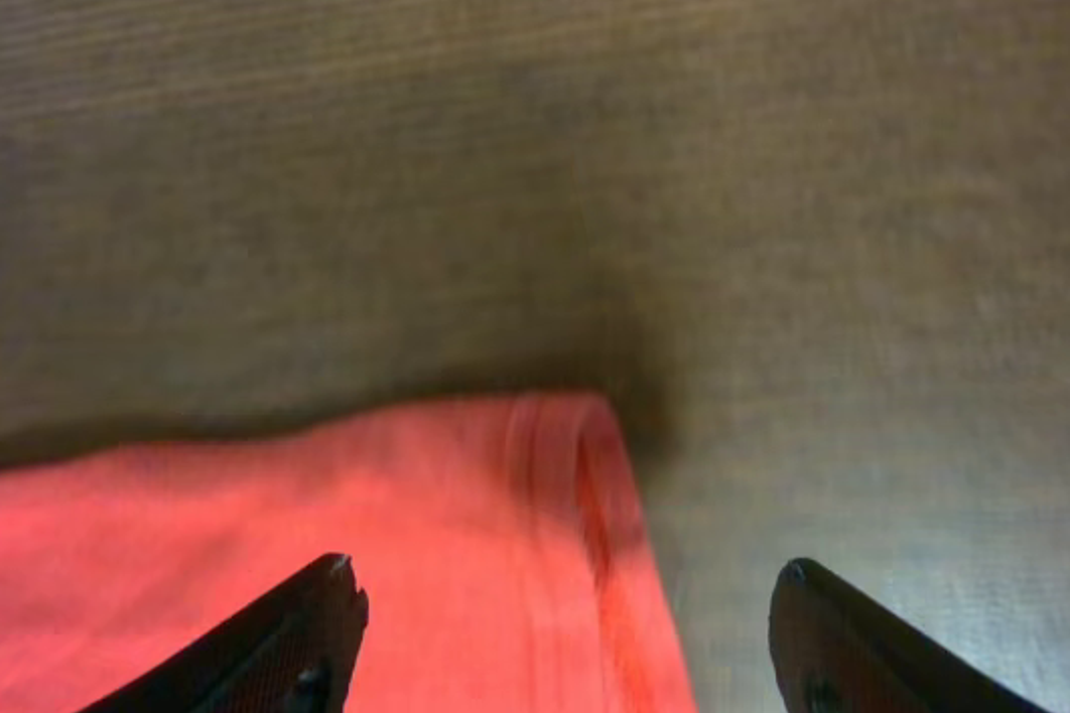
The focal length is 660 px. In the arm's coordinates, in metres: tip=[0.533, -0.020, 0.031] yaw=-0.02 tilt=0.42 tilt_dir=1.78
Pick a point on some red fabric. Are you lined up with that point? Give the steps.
Red fabric: at (101, 552)
Going straight down, the gripper lands at: (582, 523)
Gap right in the picture: about -0.106 m
Gap up in the picture: about -0.011 m
Picture right, in the arm's axes = (cos(yaw), sin(yaw)) = (cos(-0.02), sin(-0.02)) = (1.000, -0.020)
Picture up, in the arm's axes = (-sin(yaw), cos(yaw)) = (0.020, 1.000)
Move = gap right * picture right + gap up * picture up = -0.106 * (1.000, -0.020) + (-0.011) * (0.020, 1.000) = (-0.106, -0.009) m
Target = tip + move = (0.533, -0.020) + (-0.106, -0.009) = (0.427, -0.029) m
Distance to move = sqrt((-0.106)^2 + (-0.009)^2) = 0.106 m
Lined up (within 0.02 m)? 0.106 >= 0.02, so no
